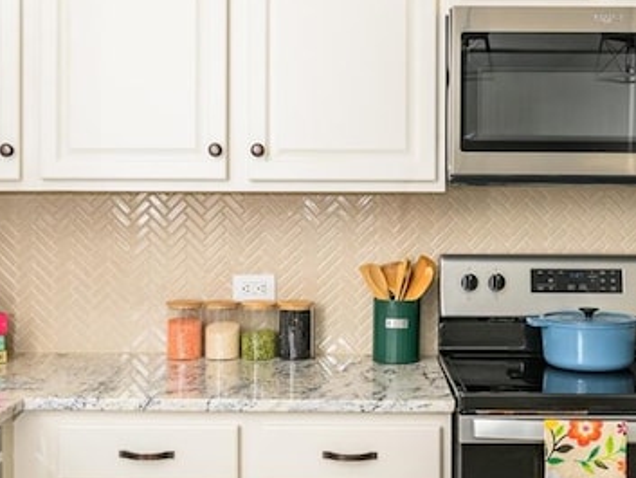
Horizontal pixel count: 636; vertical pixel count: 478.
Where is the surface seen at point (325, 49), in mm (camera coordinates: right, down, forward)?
(18, -465, 2442)

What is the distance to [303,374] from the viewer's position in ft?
8.21

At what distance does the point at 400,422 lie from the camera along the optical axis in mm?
2203

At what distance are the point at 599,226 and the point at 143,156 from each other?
4.21 ft

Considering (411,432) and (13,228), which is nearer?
(411,432)

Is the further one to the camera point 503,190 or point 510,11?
point 503,190

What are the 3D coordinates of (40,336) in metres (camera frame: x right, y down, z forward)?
(-0.78, 0.28, 2.79)

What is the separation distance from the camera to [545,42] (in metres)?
2.41

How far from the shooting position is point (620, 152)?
2.43m

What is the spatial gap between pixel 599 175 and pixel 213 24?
39.6 inches

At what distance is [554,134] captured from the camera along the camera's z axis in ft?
7.95

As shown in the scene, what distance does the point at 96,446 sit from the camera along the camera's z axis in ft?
7.13

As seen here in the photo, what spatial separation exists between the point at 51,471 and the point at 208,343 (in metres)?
0.63

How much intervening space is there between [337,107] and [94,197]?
0.78 metres

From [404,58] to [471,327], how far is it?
772 millimetres

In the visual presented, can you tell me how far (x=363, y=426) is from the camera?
2201 millimetres

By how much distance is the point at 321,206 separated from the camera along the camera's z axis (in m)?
2.81

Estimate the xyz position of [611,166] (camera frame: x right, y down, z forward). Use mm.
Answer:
(701, -174, 2429)

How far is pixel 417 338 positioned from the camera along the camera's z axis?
2.68 metres

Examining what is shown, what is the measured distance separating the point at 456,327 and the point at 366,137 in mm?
626
